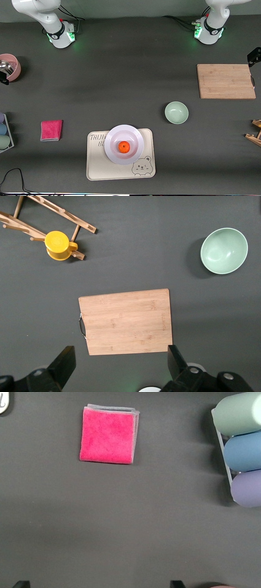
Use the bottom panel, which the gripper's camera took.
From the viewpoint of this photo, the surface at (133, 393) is 53.6 cm away.
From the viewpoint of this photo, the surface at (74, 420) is 53.6 cm away.
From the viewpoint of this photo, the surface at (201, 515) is 59.5 cm away.
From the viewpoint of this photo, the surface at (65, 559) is 59.3 cm away.
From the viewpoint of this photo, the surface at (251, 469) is 47.9 cm away.
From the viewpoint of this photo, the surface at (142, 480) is 57.0 cm away.
